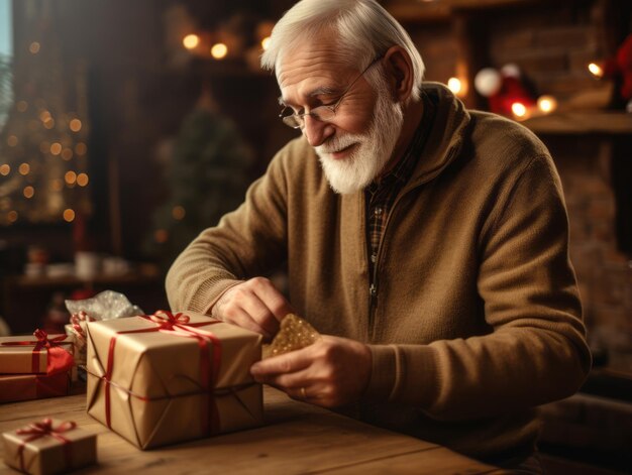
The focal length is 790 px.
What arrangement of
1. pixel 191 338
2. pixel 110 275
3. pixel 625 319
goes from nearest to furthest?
pixel 191 338, pixel 625 319, pixel 110 275

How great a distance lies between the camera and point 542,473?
1.58 metres

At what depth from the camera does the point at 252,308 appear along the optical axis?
57.3 inches

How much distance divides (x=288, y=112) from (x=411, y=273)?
9.91ft

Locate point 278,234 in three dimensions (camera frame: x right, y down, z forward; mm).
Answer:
(-96, -8, 2000)

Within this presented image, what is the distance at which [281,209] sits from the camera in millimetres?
2002

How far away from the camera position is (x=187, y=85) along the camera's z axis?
515 cm

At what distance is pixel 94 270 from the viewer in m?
4.46

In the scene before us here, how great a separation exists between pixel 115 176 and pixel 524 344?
3963mm

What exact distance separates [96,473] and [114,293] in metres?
0.67

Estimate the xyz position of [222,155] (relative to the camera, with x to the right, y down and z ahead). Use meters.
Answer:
(-0.55, -0.48, 4.63)

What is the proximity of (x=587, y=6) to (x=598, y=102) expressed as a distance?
1.65 ft

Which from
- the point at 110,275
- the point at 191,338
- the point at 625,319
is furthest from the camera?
the point at 110,275

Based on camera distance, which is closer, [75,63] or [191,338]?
[191,338]

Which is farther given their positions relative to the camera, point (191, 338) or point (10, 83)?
point (10, 83)

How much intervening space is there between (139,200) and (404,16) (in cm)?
212

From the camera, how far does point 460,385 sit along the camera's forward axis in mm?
1304

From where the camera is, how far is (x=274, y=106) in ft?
17.6

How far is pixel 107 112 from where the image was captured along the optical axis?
493cm

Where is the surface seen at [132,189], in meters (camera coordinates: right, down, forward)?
(-1.16, -0.31, 5.01)

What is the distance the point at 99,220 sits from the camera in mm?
4918

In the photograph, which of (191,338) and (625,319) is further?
(625,319)

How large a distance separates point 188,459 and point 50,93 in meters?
4.02
